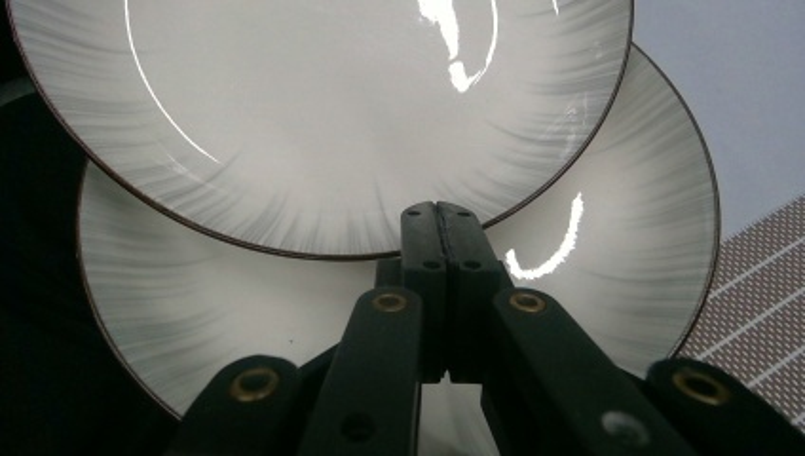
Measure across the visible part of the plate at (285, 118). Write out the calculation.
Real span ~ 15.3 cm
Opposite edges: (71, 129), (595, 129)
Span in pixels = 595 - 71 = 524 px
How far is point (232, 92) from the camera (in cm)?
15.2
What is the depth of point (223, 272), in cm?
13.5
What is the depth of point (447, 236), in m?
0.09
